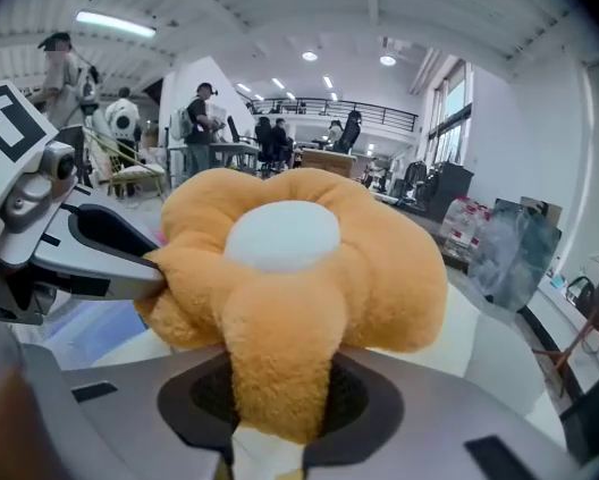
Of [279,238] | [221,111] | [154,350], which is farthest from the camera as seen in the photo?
[221,111]

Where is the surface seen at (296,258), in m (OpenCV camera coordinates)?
(-0.002, 0.014, 0.128)

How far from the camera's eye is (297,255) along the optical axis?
0.424ft

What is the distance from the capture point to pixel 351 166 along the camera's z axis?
184.4 cm

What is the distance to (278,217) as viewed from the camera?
156 mm

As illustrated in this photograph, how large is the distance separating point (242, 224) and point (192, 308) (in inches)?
3.54

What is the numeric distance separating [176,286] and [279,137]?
372.8cm

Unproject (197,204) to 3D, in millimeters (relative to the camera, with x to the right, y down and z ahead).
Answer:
(-109, -40, 167)

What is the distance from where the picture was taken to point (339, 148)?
222.0 centimetres

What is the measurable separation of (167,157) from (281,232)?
4.13 metres

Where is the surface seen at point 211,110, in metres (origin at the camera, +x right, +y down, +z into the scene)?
(-2.382, -3.711, 3.888)

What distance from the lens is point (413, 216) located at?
2177mm

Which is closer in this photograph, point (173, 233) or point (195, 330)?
point (195, 330)

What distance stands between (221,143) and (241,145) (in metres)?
0.35

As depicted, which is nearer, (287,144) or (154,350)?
(154,350)

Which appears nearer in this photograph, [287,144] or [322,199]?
[322,199]

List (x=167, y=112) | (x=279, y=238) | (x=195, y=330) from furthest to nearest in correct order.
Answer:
(x=167, y=112) > (x=279, y=238) > (x=195, y=330)

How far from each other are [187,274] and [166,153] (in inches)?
164.23

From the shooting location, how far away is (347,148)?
229.0cm

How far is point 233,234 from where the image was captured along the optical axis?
0.16 m

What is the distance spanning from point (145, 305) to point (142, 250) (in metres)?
0.06

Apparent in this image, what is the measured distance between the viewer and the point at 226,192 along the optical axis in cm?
18.4

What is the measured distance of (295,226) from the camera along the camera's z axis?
147 millimetres
